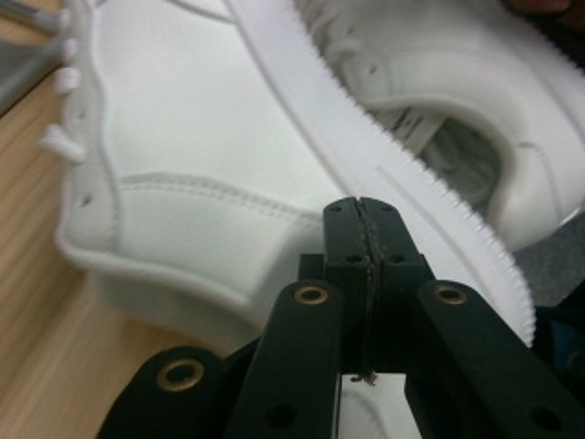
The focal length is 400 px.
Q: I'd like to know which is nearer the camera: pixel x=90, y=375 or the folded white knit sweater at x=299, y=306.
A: Can't see any folded white knit sweater.
